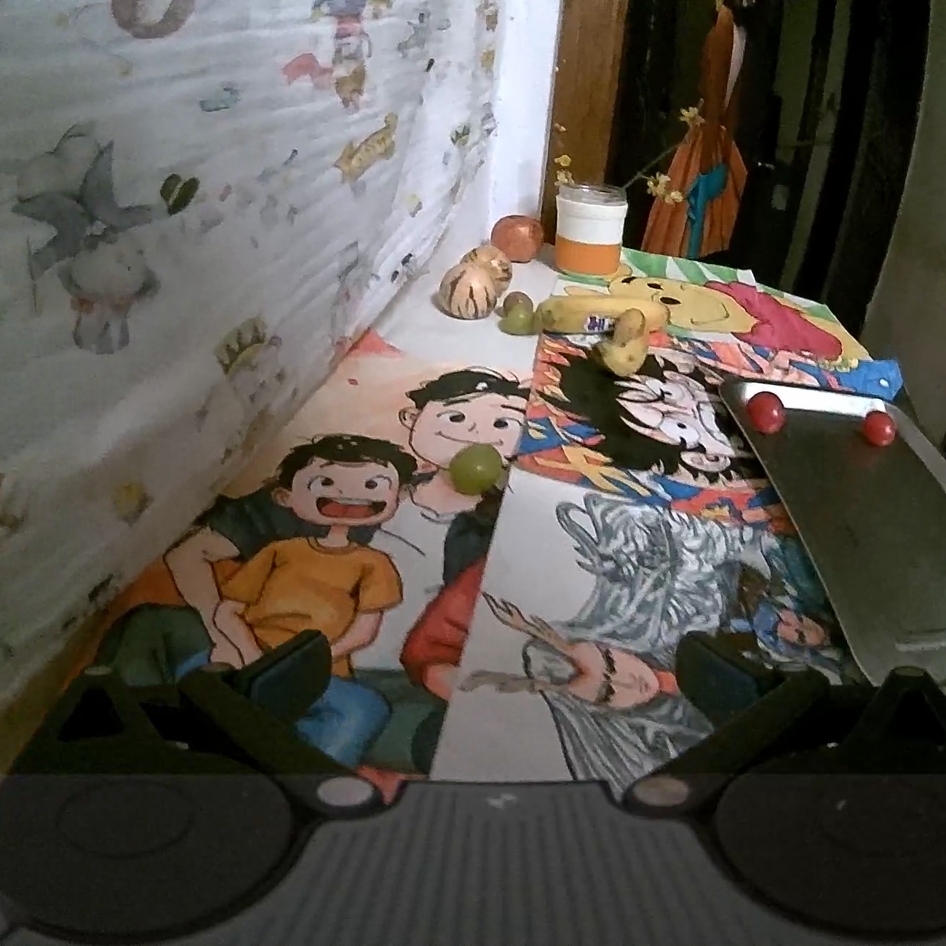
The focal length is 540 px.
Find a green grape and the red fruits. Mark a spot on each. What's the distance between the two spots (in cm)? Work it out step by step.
Green grape: pixel (476, 470), depth ~ 27.9 cm
Red fruits: pixel (765, 412), depth ~ 35.8 cm
Gap in the image plane ~ 21.0 cm
Depth gap = 35.8 - 27.9 = 7.9 cm
Straight-line distance = sqrt(gap in the image plane**2 + depth gap**2) = sqrt(21.0**2 + 7.9**2) = 22.4 cm
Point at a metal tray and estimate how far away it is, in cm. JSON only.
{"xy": [883, 525], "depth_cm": 29.5}
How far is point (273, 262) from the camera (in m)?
0.205
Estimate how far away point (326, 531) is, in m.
0.252
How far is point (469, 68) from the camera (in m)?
0.345
